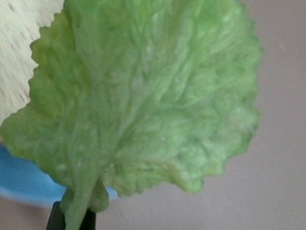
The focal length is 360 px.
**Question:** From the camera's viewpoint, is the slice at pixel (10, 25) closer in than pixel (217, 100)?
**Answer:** no

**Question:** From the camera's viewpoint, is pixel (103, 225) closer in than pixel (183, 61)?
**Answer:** no

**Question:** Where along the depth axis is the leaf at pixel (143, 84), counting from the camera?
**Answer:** About 0.131 metres.

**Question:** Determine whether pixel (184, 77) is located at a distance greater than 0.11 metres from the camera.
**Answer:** yes

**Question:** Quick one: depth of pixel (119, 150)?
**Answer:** Roughly 0.135 metres from the viewpoint.

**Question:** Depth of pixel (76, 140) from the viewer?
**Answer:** Around 0.132 metres.

